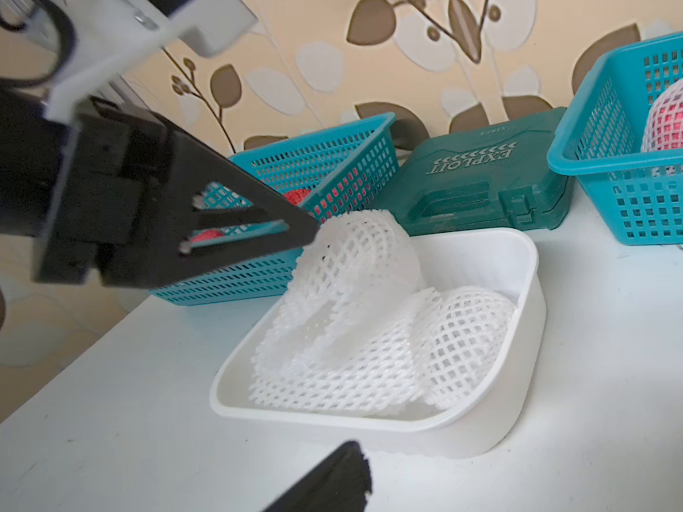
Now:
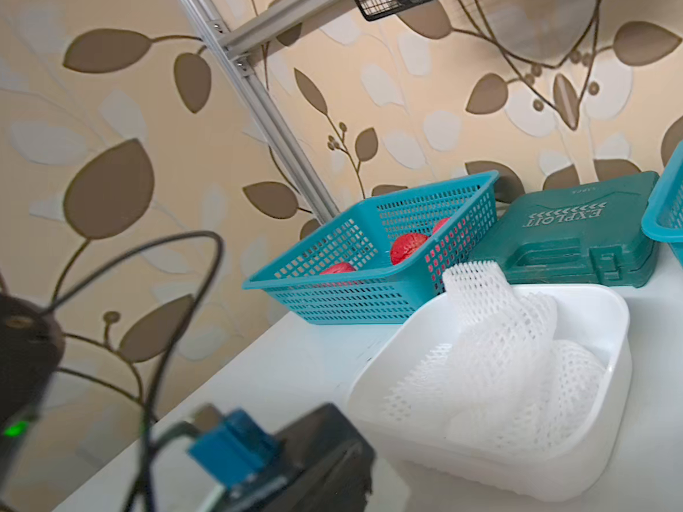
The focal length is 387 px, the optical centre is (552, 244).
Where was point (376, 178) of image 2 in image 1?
[246, 128]
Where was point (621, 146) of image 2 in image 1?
[530, 80]
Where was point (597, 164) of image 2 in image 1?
[505, 101]
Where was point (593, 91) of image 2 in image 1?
[494, 17]
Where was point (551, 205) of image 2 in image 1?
[457, 149]
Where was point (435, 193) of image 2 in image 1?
[322, 142]
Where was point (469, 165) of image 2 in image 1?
[360, 108]
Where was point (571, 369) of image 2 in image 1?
[477, 320]
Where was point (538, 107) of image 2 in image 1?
[433, 36]
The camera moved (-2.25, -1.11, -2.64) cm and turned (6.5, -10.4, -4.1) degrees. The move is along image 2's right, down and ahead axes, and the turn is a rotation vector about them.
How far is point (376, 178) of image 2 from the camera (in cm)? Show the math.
Match in image 1: (246, 128)
Lens distortion: small, but non-square pixels can throw off triangulation
Depth ≈ 77.1 cm
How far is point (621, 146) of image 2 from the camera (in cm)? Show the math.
Match in image 1: (530, 80)
Lens distortion: small, but non-square pixels can throw off triangulation
Depth ≈ 57.0 cm
